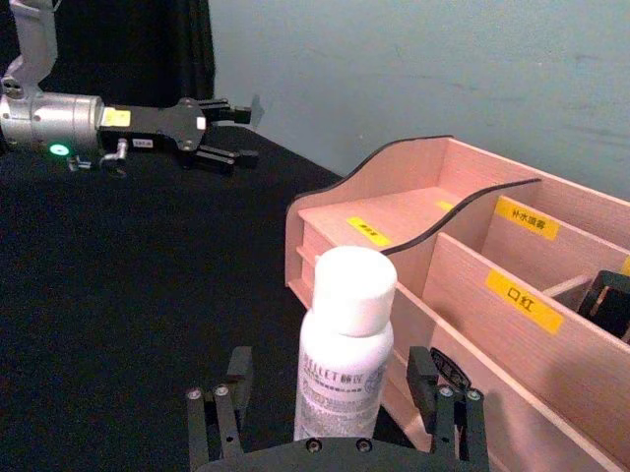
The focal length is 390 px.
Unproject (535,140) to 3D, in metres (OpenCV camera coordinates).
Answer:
(0.231, -0.100, 0.399)

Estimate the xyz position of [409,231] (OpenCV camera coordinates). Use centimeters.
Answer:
(8.2, -0.4, 33.0)

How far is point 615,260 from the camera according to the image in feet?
0.77

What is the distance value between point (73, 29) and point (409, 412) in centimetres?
92.3

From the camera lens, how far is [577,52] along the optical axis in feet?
1.15

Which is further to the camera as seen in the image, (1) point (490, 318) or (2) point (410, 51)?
(2) point (410, 51)

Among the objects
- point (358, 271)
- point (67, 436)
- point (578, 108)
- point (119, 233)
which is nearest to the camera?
point (358, 271)

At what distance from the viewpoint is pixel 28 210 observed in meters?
0.49

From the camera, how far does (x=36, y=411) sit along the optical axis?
0.834ft

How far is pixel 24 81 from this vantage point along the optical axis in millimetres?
325

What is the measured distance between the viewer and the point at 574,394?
0.21m

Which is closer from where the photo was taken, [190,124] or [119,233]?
[190,124]

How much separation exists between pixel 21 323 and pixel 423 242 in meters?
0.34

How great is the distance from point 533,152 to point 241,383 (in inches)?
15.49

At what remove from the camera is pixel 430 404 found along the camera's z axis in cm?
13.8

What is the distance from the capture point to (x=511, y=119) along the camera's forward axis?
0.41 metres

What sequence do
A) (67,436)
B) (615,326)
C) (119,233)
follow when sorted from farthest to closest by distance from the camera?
(119,233), (67,436), (615,326)

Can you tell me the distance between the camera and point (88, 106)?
35.4 cm

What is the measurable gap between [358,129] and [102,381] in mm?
486

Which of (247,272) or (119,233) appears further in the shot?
(119,233)

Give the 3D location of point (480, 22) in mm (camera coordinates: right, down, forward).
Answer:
(181, -231, 413)

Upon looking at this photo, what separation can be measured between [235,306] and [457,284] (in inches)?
7.67

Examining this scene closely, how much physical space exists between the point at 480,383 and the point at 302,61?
24.58 inches
